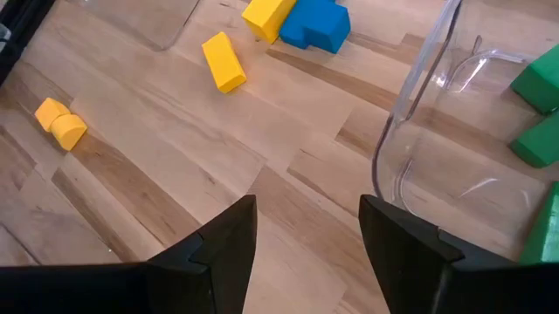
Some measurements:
For the jaws to reach the yellow block seen at <228, 72>, they need to travel 7 cm left, 4 cm up and 20 cm forward.
From the hand's current position, the blue block seen at <315, 26> is to the right.
The fingertips would draw level with the blue block seen at <315, 26> after a forward move of 18 cm.
